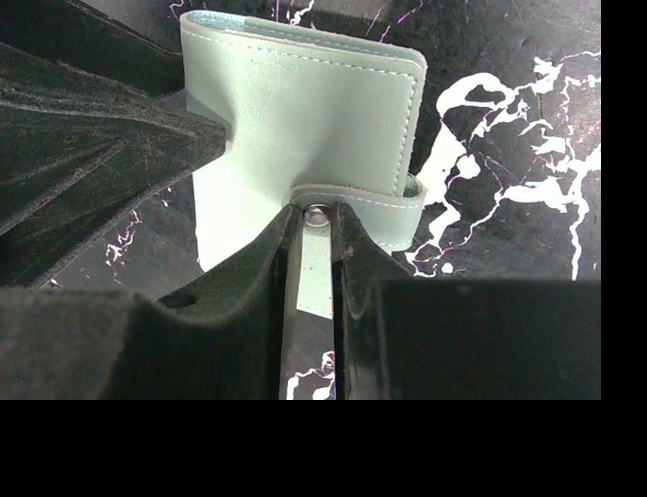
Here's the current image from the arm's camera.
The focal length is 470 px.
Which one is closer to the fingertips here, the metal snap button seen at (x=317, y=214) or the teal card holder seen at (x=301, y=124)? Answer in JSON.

{"result": "metal snap button"}

